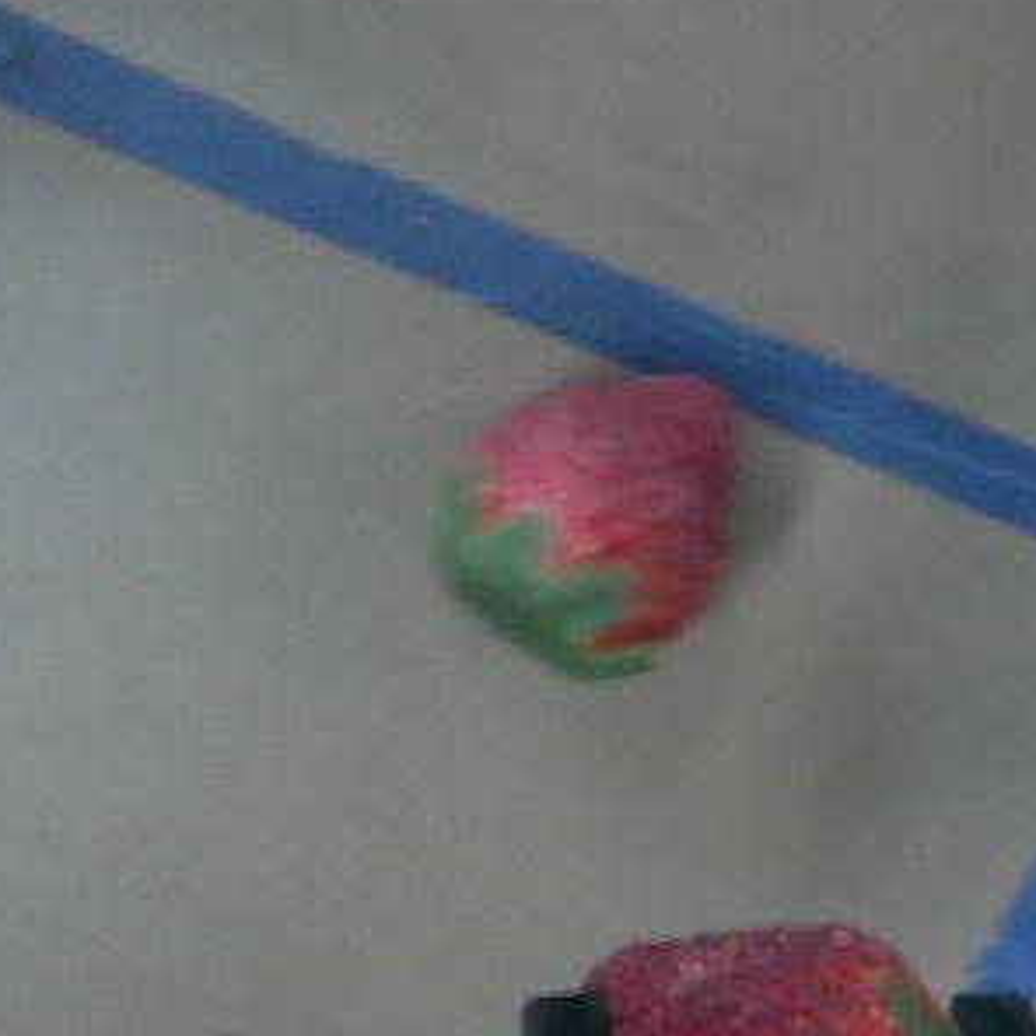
object width the red strawberry near 586,523: 0.030 metres.
the red strawberry near 586,523 range from camera: 0.161 metres.
